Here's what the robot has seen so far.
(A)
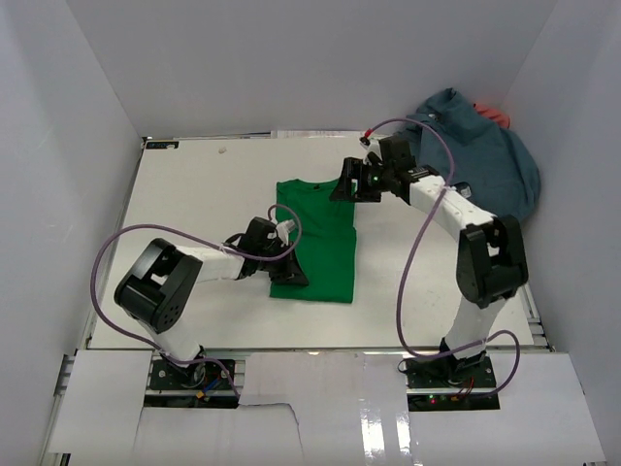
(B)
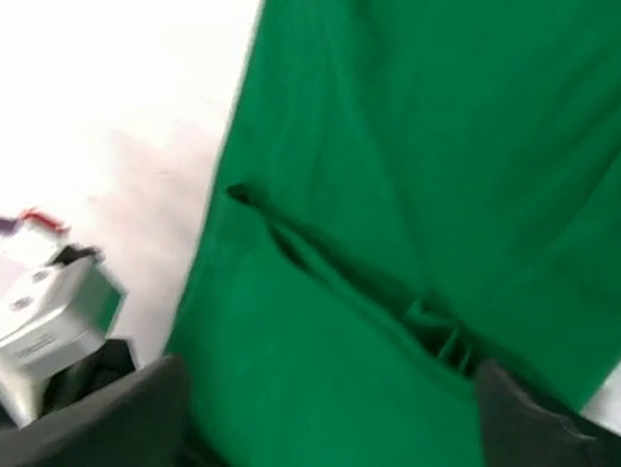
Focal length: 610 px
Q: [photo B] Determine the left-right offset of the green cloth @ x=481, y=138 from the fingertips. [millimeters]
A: right: 56 mm
